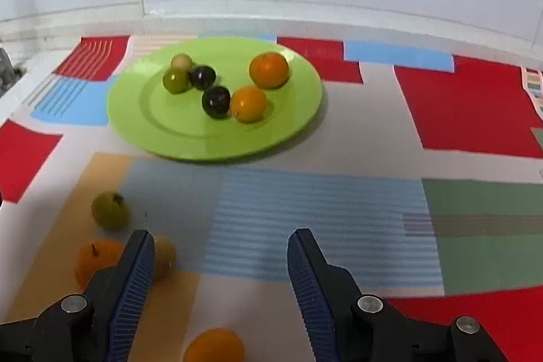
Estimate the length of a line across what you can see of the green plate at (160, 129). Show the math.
Real size ≈ 21.4 cm
Edges: (107, 99), (322, 99)
Apparent size = 322 - 107 = 215 px
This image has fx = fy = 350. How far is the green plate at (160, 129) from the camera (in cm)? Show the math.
Depth = focal length * real size / apparent size = 350 * 21.4 / 215 = 34.8 cm
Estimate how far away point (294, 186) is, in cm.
26.6
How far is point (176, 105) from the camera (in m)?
0.352
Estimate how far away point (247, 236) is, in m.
0.235
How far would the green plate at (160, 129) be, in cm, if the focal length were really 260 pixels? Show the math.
Depth = focal length * real size / apparent size = 260 * 21.4 / 215 = 25.9 cm
